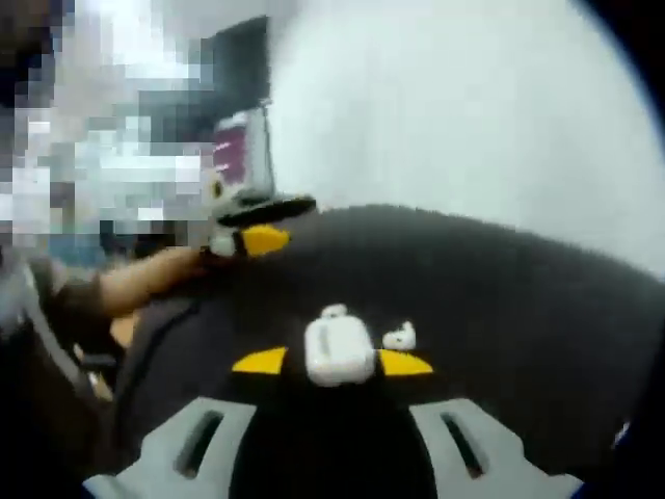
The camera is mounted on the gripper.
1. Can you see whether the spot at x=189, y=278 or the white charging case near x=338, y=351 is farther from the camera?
spot at x=189, y=278
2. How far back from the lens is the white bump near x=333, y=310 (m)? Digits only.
0.18
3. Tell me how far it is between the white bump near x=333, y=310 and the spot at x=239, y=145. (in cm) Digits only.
68
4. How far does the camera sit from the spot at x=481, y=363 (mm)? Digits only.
106
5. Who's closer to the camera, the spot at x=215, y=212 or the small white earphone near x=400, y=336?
small white earphone near x=400, y=336
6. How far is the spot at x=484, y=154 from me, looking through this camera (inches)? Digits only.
15
